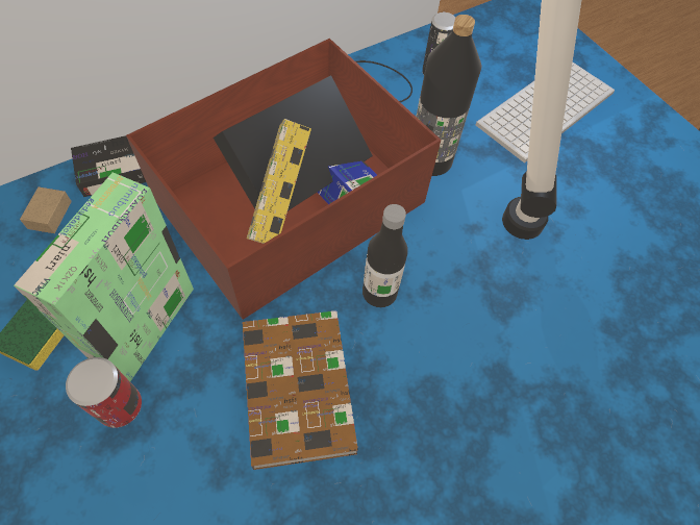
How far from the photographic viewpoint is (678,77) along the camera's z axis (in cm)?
242.1

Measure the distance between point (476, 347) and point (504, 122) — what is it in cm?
49.2

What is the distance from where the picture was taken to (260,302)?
918 millimetres

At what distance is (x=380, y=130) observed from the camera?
1037 mm

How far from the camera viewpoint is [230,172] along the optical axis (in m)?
1.07

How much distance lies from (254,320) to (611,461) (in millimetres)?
584

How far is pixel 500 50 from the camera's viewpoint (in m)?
1.28

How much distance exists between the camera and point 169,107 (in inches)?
59.57

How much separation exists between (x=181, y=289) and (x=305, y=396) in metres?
0.27

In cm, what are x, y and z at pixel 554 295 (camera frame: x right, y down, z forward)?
(35.1, 5.6, 96.7)

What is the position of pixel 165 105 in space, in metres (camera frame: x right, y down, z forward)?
(-0.493, -0.418, 1.501)

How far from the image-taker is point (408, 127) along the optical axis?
0.96 metres

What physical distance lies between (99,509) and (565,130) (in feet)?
3.49

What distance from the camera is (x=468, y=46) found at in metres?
0.86

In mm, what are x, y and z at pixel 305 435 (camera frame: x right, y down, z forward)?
(-63, 248, 804)

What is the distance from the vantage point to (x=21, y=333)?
857 mm

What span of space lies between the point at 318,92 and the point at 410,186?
22.9 centimetres

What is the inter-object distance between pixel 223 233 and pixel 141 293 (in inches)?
9.48
